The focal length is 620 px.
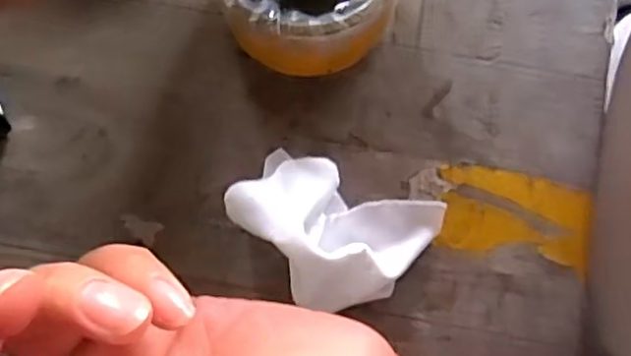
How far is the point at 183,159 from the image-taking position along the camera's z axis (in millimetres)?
294

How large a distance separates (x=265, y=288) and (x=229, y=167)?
5.9cm

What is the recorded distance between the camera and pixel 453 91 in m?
0.299

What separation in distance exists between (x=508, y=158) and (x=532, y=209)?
0.085ft

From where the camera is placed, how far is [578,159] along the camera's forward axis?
0.965 feet

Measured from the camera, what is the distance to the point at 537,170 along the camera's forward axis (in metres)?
0.293

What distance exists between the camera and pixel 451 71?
300mm

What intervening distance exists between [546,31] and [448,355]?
16.1 centimetres

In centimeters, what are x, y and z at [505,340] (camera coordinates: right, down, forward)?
(8.5, 7.3, 27.9)

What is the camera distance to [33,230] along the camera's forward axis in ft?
0.943

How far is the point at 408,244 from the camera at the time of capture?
0.918ft

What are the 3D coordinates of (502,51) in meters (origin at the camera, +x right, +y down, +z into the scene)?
(0.091, -0.061, 0.303)

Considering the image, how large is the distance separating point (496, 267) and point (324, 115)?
10.7 cm

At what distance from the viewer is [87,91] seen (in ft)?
0.981

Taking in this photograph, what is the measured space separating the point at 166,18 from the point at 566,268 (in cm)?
22.4

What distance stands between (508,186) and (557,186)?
0.023 meters

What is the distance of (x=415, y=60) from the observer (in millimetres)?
301

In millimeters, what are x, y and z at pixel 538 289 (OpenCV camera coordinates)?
(101, 51, 283)
